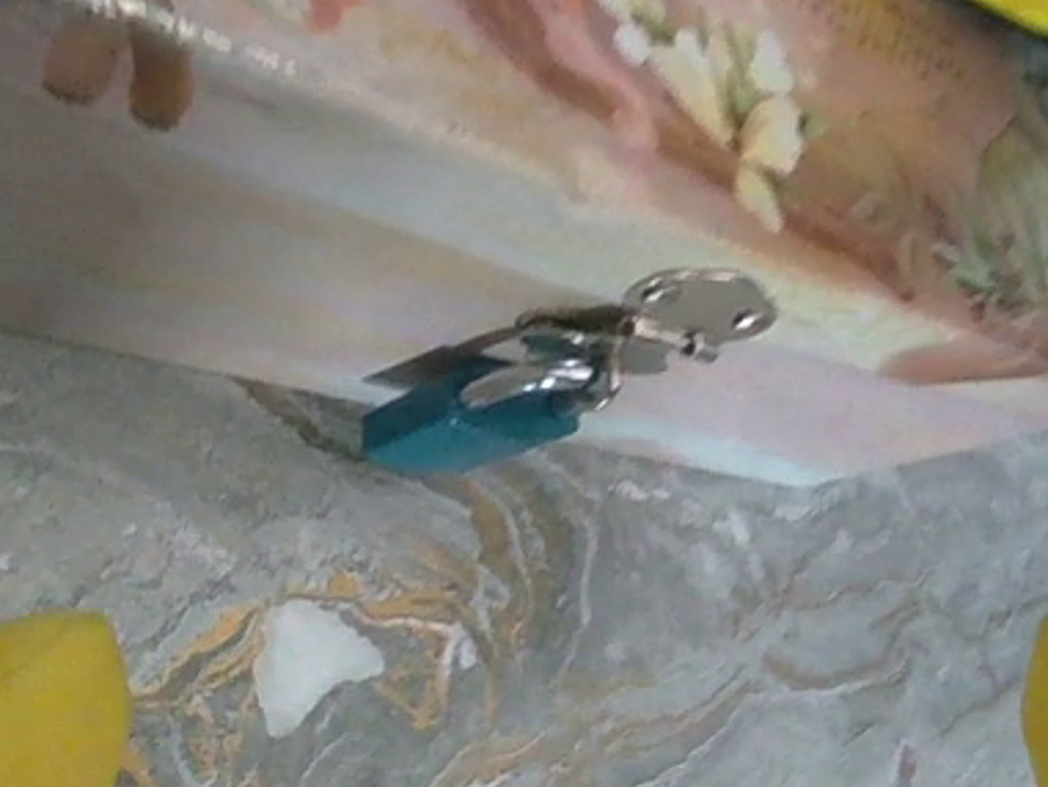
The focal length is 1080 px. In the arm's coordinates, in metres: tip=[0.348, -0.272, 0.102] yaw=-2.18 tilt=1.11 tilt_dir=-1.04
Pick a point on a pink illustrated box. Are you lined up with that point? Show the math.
Pink illustrated box: pixel (490, 20)
Where the gripper would land if it went straight down: (160, 731)
Gap right in the image ≈ -0.014 m (measured parallel to the ground, though from here the point appears right of the landing spot)
Gap up in the image ≈ 0.061 m
Image right, in the arm's axes = (cos(yaw), sin(yaw)) = (cos(-2.18), sin(-2.18)) = (-0.572, -0.820)
Image up, in the arm's axes = (-sin(yaw), cos(yaw)) = (0.820, -0.572)
Move = gap right × image right + gap up × image up = -0.014 × (-0.572, -0.820) + 0.061 × (0.820, -0.572) = (0.058, -0.023) m
New position = tip + move = (0.348, -0.272) + (0.058, -0.023) = (0.406, -0.295) m
Distance to move = √(0.058² + (-0.023)²) = 0.062 m
Lined up (within 0.02 m)? 0.062 ≥ 0.02, so no
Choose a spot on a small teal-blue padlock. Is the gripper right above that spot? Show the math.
Small teal-blue padlock: pixel (463, 419)
Where the gripper would land if it went straight down: (160, 731)
Gap right in the image ≈ 0.019 m
Gap up in the image ≈ 0.040 m
Image right, in the arm's axes = (cos(yaw), sin(yaw)) = (cos(-2.18), sin(-2.18)) = (-0.572, -0.820)
Image up, in the arm's axes = (-sin(yaw), cos(yaw)) = (0.820, -0.572)
Move = gap right × image right + gap up × image up = 0.019 × (-0.572, -0.820) + 0.040 × (0.820, -0.572) = (0.022, -0.038) m
New position = tip + move = (0.348, -0.272) + (0.022, -0.038) = (0.370, -0.310) m
Distance to move = √(0.022² + (-0.038)²) = 0.044 m
Lined up (within 0.02 m)? 0.044 ≥ 0.02, so no
